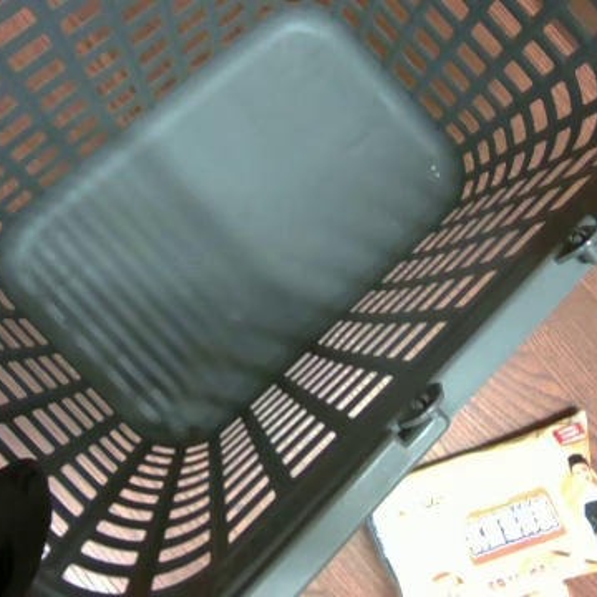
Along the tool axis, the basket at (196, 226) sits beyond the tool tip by 36 cm.
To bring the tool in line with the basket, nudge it left.
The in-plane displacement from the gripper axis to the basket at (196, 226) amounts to 10 cm left and 7 cm down.
